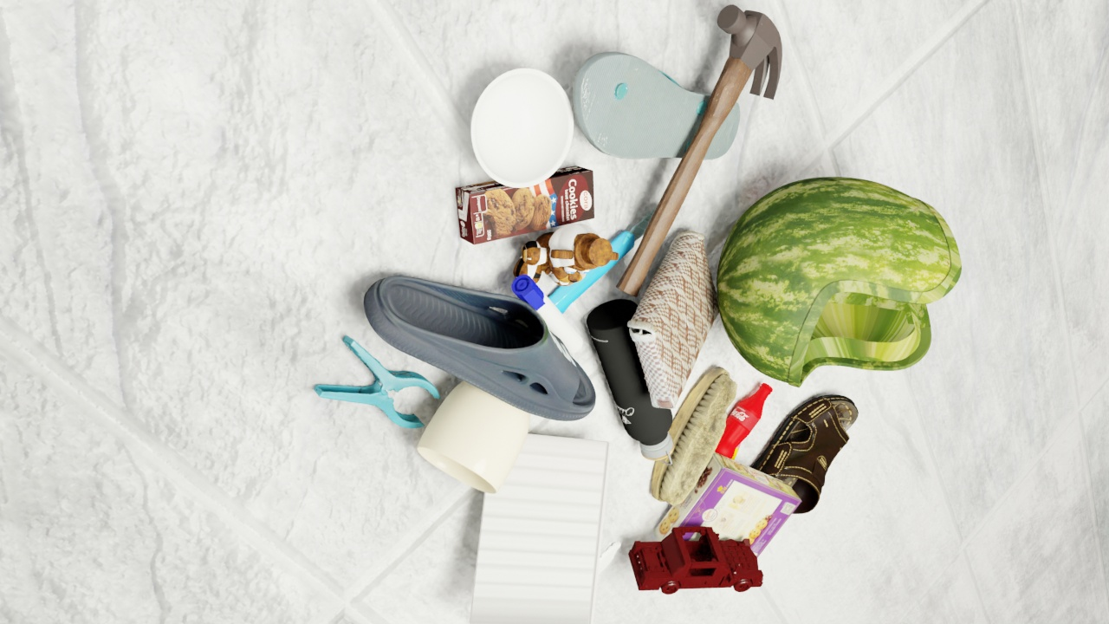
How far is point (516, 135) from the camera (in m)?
0.74
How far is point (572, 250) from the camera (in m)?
0.77
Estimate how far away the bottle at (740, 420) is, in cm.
108.3
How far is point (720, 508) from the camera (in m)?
1.06
